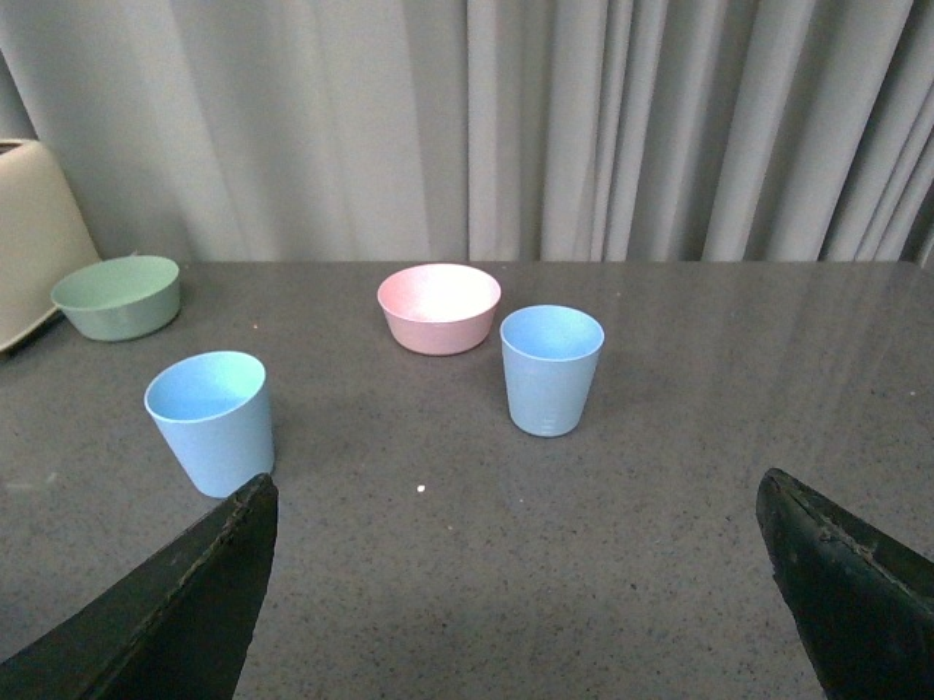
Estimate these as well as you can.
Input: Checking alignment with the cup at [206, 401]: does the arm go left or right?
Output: left
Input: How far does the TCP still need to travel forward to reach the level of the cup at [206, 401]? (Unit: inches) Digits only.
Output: 10.7
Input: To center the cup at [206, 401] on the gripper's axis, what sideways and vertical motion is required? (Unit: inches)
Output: 7.8 left, then 6.7 down
